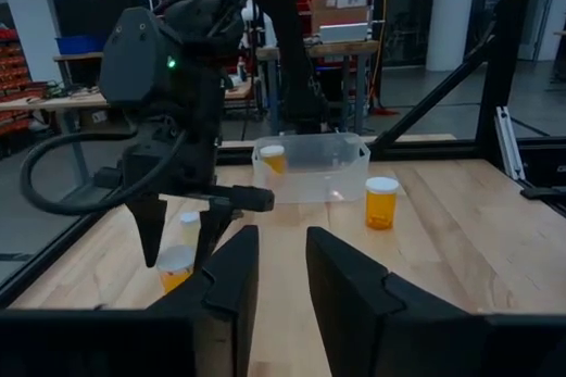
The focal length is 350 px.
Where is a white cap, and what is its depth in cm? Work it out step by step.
Position in the image: (382, 186)
Edge pixels: (365, 185), (399, 185)
Span in pixels = 399 - 365 = 34 px
Actual span ≈ 4.6 cm
Depth = focal length * actual span / span in pixels = 350 * 4.6 / 34 = 47.4 cm
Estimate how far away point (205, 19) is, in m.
0.320
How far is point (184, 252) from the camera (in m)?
0.371
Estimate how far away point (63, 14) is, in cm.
408.3
